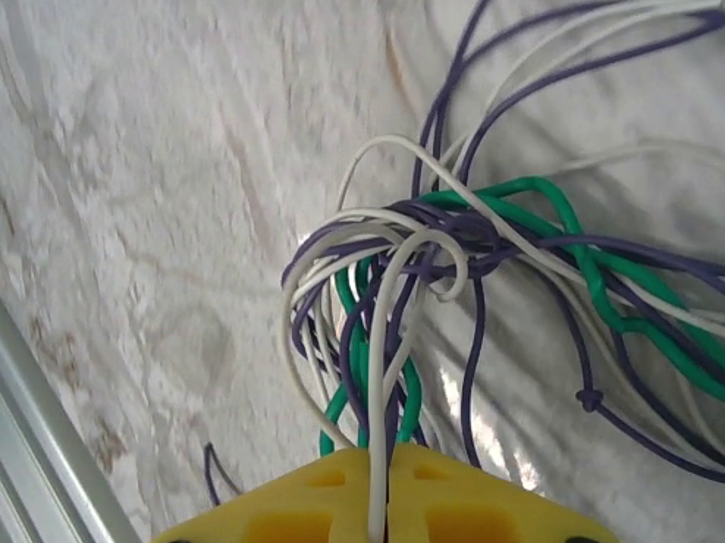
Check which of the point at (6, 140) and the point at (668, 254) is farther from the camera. point at (6, 140)
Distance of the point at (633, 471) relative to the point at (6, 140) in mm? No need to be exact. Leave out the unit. 254
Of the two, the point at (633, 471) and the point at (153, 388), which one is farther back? point at (153, 388)
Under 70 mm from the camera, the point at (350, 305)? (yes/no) no
